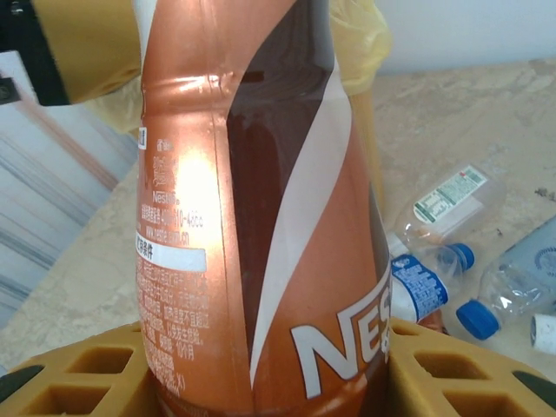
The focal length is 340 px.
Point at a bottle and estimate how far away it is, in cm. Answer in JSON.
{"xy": [263, 278], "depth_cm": 5.3}
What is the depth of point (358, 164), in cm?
6.0
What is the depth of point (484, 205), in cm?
36.2
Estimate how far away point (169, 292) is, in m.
0.057
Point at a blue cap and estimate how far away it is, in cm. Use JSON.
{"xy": [478, 319], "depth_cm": 29.8}
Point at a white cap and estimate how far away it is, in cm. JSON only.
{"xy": [541, 321], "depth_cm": 27.5}
